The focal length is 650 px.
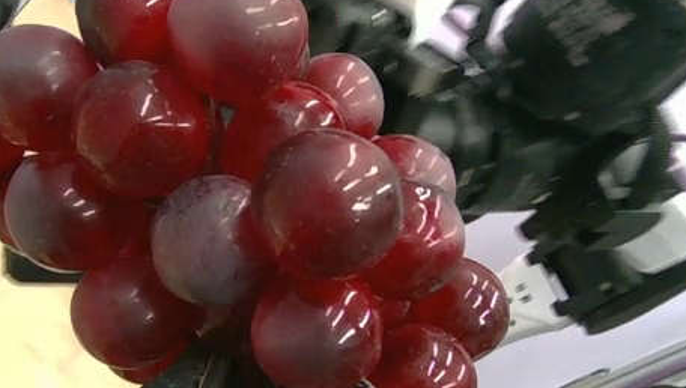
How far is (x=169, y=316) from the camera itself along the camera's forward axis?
10.5 centimetres

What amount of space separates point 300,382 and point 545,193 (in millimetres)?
207

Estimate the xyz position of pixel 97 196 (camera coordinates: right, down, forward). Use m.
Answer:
(-0.040, 0.000, 0.103)

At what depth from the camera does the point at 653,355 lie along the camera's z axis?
833 millimetres

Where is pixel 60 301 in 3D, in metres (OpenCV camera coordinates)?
(-0.246, 0.093, 0.547)

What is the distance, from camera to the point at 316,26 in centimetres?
18.1

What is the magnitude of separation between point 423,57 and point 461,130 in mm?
46

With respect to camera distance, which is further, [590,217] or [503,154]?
[590,217]

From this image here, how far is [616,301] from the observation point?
20.09 inches

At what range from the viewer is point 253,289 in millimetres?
97

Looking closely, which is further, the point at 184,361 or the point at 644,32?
the point at 644,32

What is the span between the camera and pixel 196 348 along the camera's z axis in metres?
0.12

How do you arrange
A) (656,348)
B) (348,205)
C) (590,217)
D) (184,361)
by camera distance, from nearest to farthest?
(348,205), (184,361), (590,217), (656,348)

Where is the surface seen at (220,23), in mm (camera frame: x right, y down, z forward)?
(-18, -24, 93)

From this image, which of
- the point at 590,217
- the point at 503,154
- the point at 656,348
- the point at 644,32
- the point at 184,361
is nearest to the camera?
the point at 184,361

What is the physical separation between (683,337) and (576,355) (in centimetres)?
12.9

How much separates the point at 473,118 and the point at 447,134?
0.01 metres

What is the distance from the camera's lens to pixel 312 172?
85 millimetres

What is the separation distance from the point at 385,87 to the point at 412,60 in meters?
0.01

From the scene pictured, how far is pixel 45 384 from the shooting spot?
1.601ft

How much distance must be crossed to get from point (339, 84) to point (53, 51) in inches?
2.01

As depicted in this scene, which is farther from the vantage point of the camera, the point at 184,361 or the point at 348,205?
the point at 184,361

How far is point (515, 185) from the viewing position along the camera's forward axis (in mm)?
256
